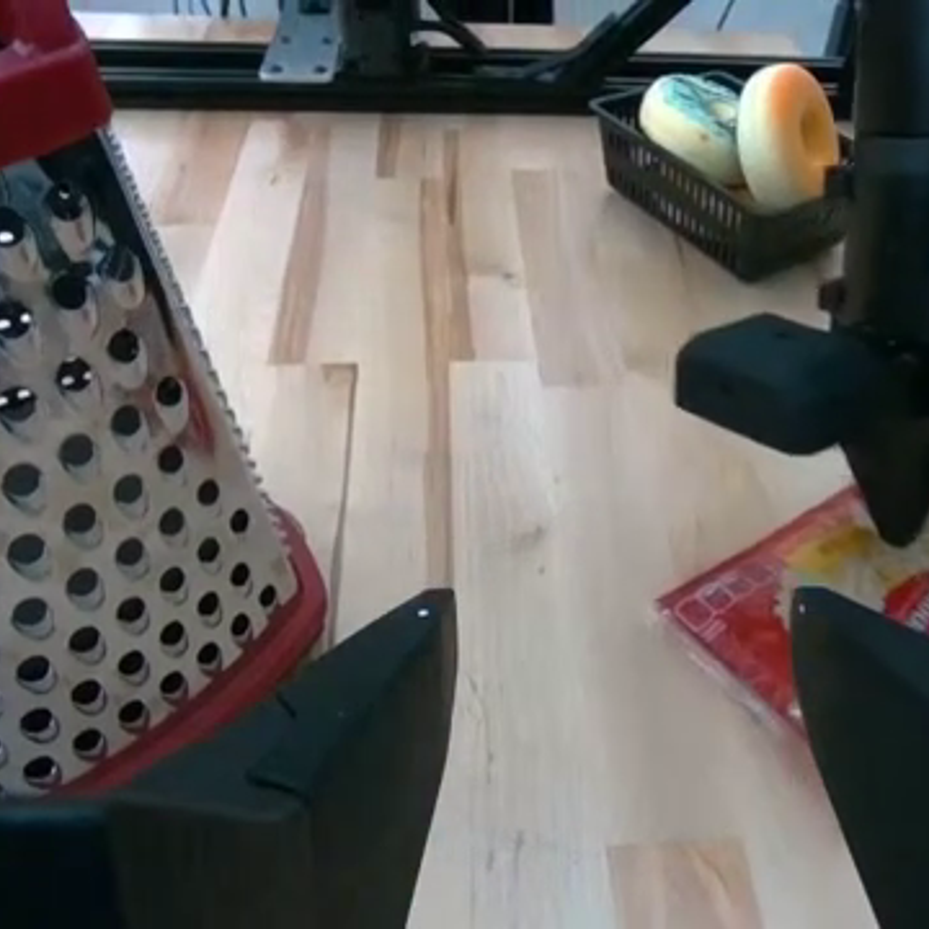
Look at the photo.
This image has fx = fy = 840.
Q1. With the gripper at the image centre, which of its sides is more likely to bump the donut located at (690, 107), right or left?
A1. right

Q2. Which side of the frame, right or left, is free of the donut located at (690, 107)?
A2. left

